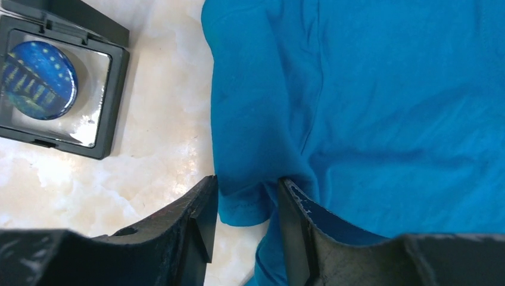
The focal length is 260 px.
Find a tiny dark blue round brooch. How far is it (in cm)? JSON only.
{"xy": [39, 77], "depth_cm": 14.3}
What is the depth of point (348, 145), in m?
0.17
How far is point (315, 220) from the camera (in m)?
0.08
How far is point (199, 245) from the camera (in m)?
0.09
